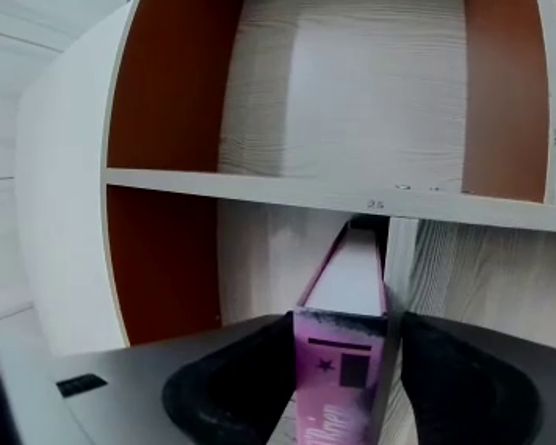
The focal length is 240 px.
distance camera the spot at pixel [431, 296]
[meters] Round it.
0.19
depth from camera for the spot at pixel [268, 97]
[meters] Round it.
0.25
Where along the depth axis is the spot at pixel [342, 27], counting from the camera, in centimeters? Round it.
20
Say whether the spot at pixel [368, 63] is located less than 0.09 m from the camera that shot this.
No.
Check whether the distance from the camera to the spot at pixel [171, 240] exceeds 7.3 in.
Yes.
